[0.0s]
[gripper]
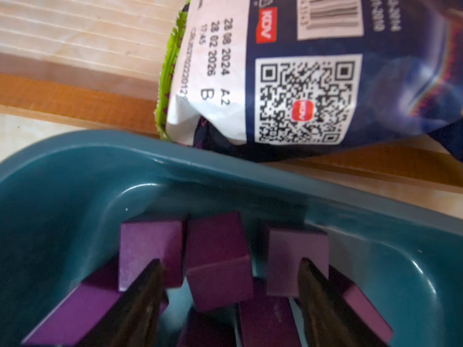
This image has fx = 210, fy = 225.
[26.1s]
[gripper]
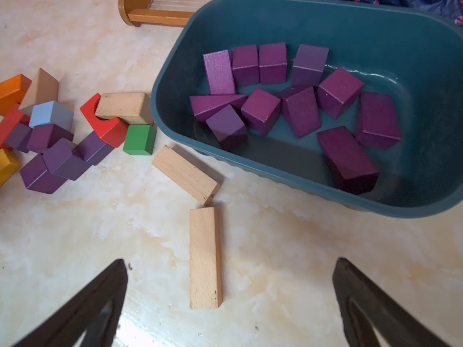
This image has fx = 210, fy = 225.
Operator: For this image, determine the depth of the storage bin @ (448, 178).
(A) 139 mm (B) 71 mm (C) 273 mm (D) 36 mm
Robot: (A) 139 mm
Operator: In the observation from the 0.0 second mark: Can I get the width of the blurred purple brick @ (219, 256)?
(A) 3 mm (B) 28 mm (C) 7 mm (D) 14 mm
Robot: (B) 28 mm
